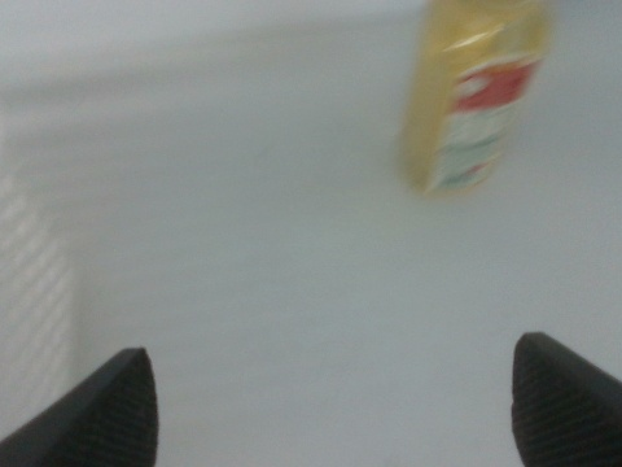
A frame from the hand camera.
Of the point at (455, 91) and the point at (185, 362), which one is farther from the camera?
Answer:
The point at (185, 362).
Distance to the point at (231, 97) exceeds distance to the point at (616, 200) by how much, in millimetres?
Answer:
68 mm.
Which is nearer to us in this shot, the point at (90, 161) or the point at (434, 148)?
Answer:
The point at (434, 148).
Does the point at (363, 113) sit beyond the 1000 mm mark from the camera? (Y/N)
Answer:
N.
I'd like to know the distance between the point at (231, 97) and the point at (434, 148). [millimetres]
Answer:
199 mm.
